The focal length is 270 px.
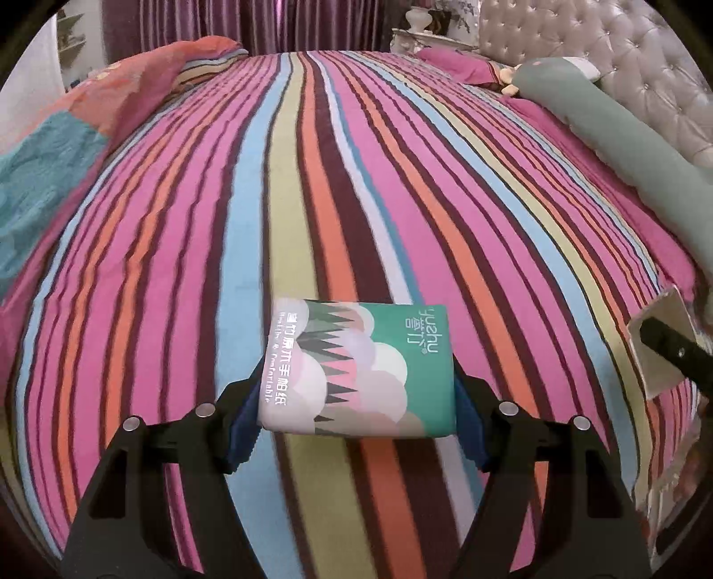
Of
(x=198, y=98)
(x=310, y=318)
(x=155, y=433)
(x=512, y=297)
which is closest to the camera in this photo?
(x=155, y=433)

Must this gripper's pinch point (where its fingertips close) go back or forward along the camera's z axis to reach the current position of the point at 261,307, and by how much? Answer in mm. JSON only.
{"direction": "forward", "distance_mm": 38}

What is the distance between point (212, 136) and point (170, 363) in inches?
12.51

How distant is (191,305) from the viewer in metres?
0.164

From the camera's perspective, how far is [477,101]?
504 millimetres

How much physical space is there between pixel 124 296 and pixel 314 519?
0.207 metres

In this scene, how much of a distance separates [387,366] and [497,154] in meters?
0.381

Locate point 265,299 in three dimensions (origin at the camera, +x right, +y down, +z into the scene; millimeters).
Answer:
(-59, 6, 172)

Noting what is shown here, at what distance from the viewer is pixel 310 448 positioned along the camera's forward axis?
0.409ft

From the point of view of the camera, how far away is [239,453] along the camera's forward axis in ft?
0.216

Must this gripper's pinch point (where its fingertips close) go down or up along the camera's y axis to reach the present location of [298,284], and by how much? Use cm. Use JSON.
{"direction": "up", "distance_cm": 3.8}

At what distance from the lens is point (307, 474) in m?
0.116

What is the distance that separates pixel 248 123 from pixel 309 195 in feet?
0.693

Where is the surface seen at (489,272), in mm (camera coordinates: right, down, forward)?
(105, -13, 197)

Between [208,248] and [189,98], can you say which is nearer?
[208,248]

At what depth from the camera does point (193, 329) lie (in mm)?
155

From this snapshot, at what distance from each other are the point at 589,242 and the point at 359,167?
29.0 centimetres

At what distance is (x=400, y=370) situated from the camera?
0.290 ft

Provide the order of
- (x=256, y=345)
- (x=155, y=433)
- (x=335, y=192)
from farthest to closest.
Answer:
(x=335, y=192) → (x=256, y=345) → (x=155, y=433)

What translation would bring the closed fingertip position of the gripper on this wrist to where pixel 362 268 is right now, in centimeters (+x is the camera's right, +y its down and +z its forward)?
(0.5, -4.9, 6.0)

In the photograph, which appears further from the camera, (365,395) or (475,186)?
(475,186)

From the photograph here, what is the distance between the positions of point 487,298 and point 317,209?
151 mm

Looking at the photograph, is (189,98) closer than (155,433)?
No

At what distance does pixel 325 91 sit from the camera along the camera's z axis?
42.1 centimetres

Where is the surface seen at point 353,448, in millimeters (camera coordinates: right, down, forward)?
(-1, 83, 126)

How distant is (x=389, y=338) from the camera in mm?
96

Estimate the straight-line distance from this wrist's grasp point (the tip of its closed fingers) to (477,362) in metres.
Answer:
0.081
